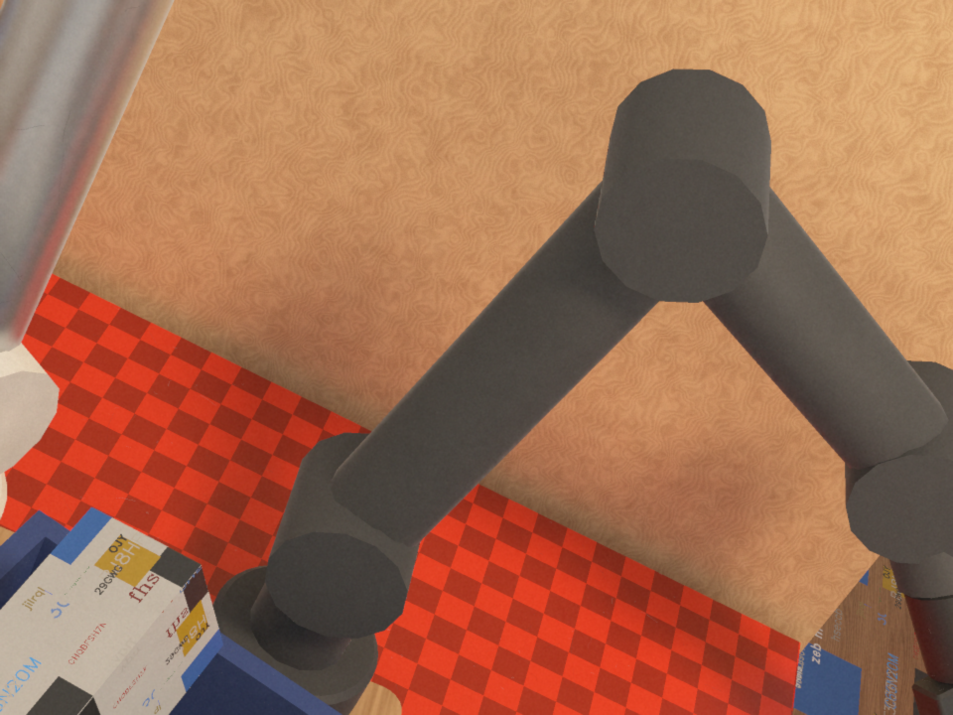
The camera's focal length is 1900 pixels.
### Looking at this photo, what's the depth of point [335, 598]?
103.5 cm

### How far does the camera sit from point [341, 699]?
109.3 cm

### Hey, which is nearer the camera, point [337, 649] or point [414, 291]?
point [337, 649]

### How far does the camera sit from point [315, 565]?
102.3 cm

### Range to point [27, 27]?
87.8 cm

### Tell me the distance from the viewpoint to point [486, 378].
95.1 cm

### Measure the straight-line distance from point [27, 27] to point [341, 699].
43.0 cm

